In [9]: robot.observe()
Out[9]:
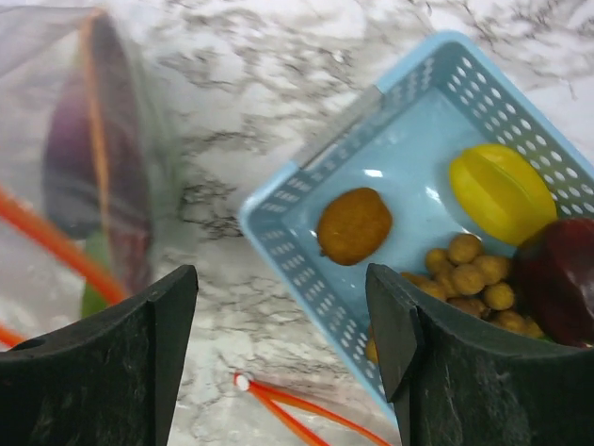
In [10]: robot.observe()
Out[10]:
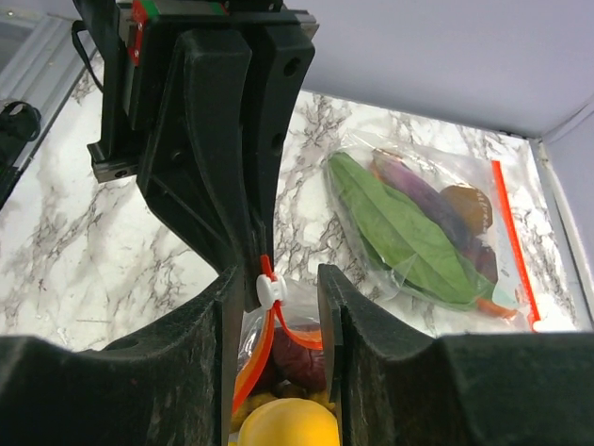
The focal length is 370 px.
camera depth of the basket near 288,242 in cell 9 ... 33.5 cm
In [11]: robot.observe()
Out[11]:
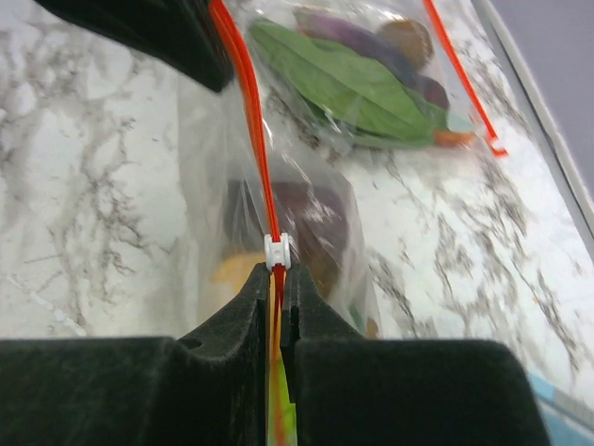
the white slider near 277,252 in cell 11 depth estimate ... 14.3 cm
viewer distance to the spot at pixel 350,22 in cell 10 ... 52.1 cm
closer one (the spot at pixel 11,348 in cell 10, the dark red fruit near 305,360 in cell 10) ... the spot at pixel 11,348 in cell 10
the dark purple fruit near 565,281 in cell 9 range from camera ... 22.4 cm
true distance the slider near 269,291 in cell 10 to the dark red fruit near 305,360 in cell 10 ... 18.9 cm
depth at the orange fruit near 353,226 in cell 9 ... 30.6 cm
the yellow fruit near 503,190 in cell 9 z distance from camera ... 27.7 cm
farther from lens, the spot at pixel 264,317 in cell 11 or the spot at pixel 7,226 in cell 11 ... the spot at pixel 7,226 in cell 11
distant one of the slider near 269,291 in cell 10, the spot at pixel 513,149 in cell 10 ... the spot at pixel 513,149 in cell 10
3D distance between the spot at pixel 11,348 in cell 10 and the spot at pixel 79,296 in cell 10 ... 40.0 cm
